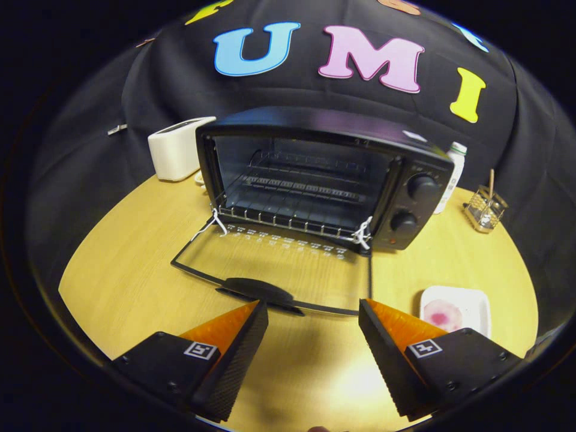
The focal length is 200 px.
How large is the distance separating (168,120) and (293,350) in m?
0.928

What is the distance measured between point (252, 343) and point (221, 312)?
0.464 feet

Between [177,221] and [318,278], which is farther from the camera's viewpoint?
[177,221]

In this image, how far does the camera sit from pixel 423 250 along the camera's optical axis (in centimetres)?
28.6

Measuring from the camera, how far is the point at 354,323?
198 mm

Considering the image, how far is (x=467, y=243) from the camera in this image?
28.6 centimetres

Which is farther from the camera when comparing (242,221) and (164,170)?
(164,170)

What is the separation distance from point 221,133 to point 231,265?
204 millimetres

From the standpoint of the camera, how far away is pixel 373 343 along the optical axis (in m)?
0.088

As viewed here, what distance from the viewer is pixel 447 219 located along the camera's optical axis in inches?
13.90

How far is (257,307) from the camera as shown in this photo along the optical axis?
0.129 meters

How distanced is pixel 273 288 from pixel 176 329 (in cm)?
15.6

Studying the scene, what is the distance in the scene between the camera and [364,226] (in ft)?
0.810

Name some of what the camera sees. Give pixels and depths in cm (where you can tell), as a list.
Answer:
- small glass holder [485, 210]
- tabletop [131, 270]
- door handle [260, 291]: 19.8 cm
- white tray [455, 309]: 18.0 cm
- bottle [452, 174]
- wire rack [299, 207]

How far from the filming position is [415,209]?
0.214 metres

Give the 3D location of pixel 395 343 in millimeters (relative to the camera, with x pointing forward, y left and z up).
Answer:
(67, -51, -74)

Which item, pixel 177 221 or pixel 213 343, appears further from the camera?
pixel 177 221

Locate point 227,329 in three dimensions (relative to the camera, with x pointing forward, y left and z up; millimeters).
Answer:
(96, 40, -77)
